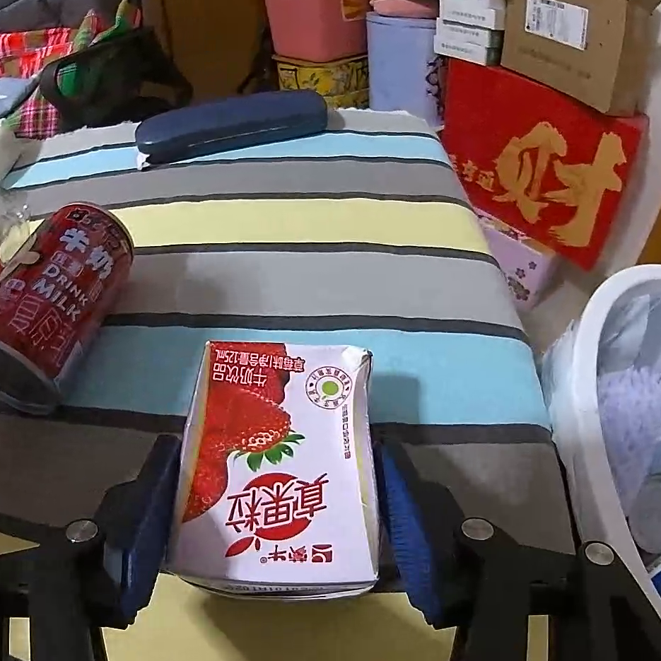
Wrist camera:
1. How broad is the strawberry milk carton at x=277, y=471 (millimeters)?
47
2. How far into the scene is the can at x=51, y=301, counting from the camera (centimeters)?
14.1
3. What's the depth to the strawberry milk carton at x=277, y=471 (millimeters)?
99
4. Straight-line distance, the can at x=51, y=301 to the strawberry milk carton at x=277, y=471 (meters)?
0.101
